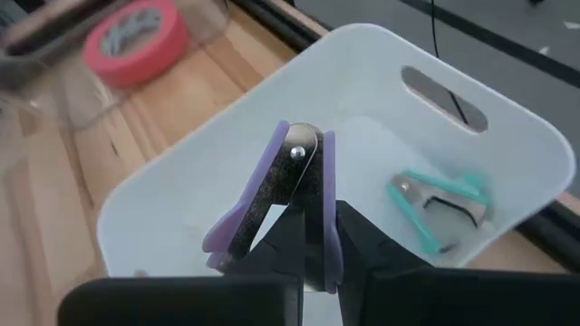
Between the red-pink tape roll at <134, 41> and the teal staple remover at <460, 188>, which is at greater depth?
It's the red-pink tape roll.
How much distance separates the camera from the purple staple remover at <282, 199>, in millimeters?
101 millimeters.
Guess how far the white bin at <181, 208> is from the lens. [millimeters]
Around 198 millimeters.
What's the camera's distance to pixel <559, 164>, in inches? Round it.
That's 5 inches.
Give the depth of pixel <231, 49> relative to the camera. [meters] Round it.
It's roughly 0.32 meters from the lens.
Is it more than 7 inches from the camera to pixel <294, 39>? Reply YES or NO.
YES
